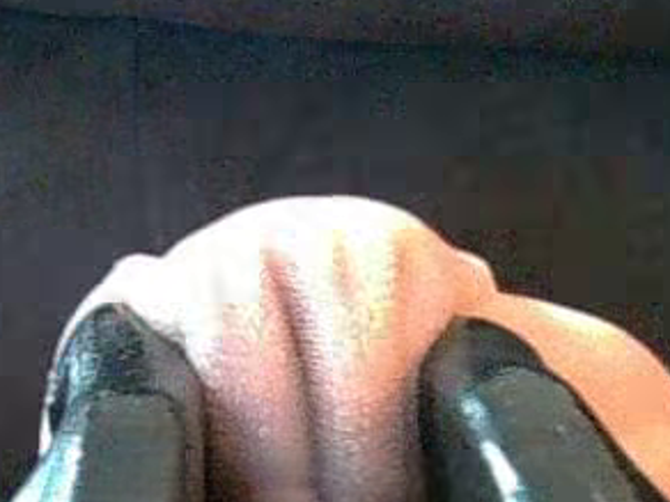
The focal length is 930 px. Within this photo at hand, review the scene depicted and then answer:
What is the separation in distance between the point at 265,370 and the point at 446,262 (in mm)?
25

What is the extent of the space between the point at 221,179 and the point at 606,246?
16.7 cm

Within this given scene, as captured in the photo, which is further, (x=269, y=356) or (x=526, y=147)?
(x=526, y=147)

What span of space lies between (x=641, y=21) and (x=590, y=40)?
0.018 m

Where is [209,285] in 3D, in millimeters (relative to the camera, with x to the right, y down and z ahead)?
(-12, 3, 85)

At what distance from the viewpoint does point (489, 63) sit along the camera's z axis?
40.2 cm

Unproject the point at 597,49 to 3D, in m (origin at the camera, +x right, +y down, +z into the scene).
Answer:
(0.101, -0.078, 0.390)

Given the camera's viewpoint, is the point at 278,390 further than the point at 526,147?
No

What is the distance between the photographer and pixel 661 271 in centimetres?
41.5

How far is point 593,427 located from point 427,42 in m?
0.334

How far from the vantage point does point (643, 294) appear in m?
0.417

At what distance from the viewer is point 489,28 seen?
385 mm

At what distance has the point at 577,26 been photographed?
382 millimetres

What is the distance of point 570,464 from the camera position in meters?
0.067

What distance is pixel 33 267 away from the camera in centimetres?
42.8

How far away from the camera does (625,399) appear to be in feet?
0.346

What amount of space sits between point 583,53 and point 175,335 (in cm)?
34.2

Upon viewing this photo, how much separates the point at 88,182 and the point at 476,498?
0.378 metres

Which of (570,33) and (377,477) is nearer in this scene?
(377,477)

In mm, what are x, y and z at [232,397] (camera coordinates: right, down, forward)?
(-9, 13, 79)

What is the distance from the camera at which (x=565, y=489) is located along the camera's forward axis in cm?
6.5
